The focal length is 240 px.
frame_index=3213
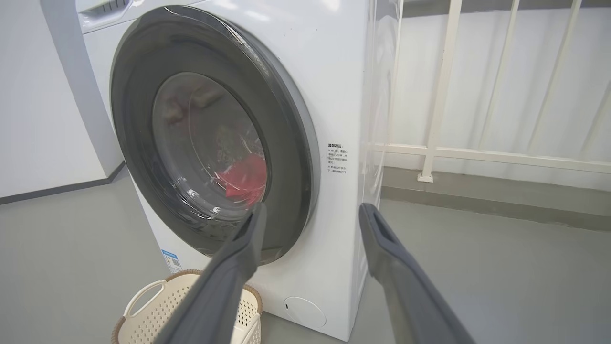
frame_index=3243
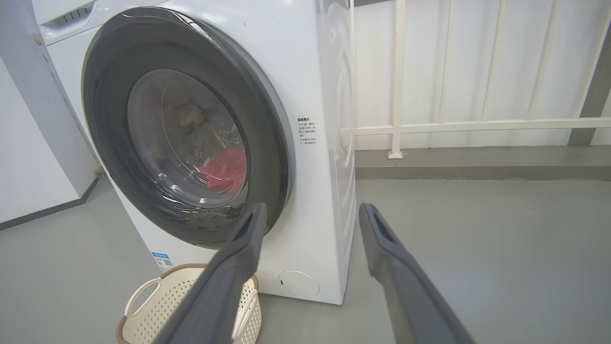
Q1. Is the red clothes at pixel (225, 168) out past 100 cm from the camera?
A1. nope

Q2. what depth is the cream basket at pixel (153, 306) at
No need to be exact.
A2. 52 cm or so.

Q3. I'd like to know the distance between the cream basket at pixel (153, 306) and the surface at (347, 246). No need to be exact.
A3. roughly 49 cm

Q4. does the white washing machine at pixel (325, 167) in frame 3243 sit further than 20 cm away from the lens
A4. yep

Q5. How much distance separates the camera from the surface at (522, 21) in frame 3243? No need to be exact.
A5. 78 cm.

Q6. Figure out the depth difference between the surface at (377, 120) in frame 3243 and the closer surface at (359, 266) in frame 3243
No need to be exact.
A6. Roughly 40 cm farther from the camera.

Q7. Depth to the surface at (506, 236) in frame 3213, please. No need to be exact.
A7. Approximately 78 cm.

